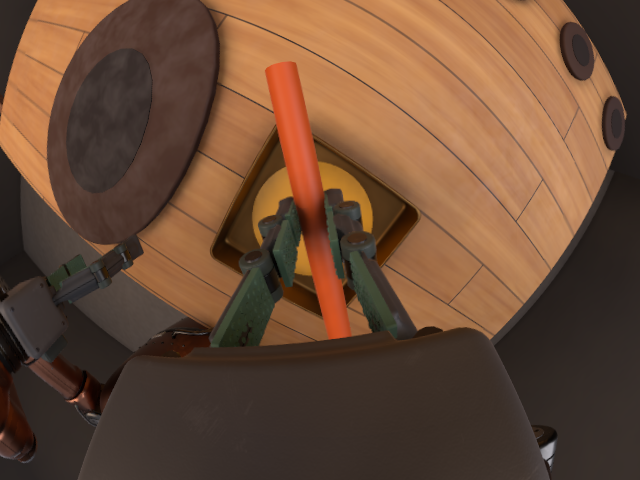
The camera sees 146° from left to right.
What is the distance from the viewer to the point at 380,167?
14.22 inches

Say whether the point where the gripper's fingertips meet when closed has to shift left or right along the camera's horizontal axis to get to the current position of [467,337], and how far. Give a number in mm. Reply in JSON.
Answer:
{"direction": "right", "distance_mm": 33}

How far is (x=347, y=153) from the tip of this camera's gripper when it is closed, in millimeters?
222

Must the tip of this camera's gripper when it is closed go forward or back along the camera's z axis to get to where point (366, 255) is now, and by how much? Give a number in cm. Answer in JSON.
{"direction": "back", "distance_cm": 6.2}

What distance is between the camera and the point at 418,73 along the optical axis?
30.0 cm

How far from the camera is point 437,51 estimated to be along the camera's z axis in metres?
0.282

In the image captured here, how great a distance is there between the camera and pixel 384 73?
304 mm

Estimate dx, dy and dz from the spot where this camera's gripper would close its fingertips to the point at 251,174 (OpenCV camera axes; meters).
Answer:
(-0.085, -0.073, 0.146)

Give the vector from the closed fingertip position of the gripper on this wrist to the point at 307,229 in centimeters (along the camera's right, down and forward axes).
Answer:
(-0.4, 0.7, 0.4)

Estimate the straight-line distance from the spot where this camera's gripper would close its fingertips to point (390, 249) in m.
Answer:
0.215

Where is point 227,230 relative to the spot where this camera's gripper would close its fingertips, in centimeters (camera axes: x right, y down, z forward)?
(-14.6, -0.2, 22.2)

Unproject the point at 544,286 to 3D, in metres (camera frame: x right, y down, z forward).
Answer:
(1.732, 0.359, 1.366)

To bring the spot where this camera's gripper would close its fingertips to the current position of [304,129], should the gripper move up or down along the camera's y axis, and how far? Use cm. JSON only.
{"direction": "up", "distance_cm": 5.6}

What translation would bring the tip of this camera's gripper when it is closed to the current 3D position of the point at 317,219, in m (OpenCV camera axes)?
(0.003, 0.000, 0.000)

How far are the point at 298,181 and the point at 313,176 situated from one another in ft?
0.034

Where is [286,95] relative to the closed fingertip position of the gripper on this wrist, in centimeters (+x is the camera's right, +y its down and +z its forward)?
(-1.6, -7.7, -3.1)

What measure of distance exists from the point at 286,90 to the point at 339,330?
189 millimetres

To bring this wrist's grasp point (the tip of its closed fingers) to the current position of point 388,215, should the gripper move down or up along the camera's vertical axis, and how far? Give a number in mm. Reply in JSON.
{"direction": "up", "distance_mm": 25}

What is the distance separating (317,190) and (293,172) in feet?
0.065

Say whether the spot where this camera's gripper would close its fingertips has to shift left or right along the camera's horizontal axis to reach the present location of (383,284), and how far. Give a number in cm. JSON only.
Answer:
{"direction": "right", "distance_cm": 2.9}
